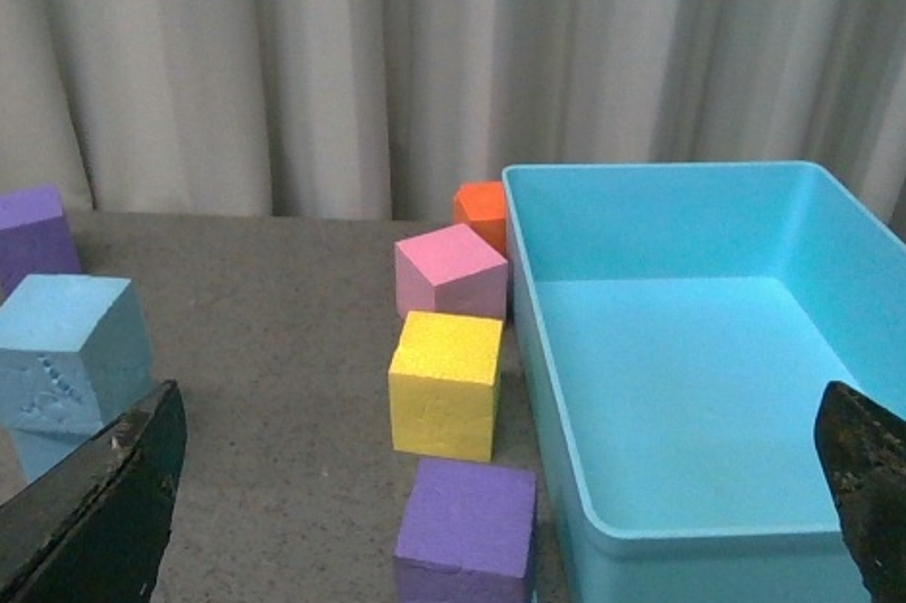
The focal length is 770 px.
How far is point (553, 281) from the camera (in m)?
0.616
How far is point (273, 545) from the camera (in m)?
0.406
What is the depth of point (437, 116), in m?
0.707
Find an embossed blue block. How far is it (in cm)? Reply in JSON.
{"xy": [62, 354], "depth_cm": 37.0}
